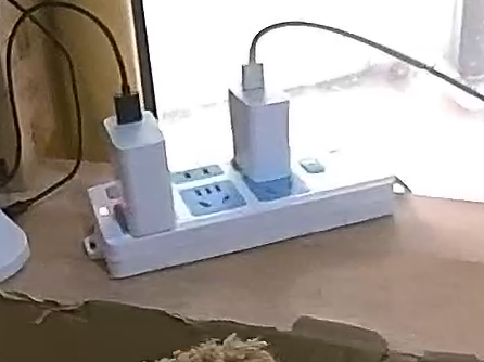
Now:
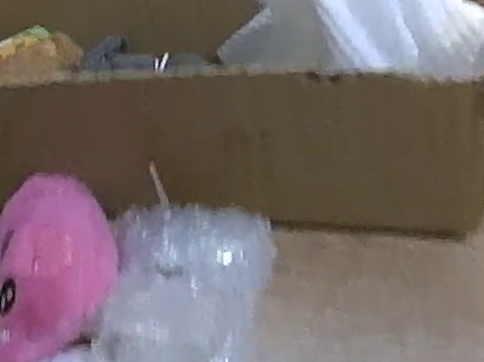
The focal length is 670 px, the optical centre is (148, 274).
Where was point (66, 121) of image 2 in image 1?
out of view
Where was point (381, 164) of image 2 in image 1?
out of view
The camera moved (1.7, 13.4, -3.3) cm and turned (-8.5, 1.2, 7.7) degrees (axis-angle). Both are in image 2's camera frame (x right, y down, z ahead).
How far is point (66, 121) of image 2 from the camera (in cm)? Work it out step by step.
In image 1: out of view, so can't triangulate
Estimated depth ≈ 21.5 cm
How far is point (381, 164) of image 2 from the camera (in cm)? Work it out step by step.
In image 1: out of view, so can't triangulate
Estimated depth ≈ 19.5 cm
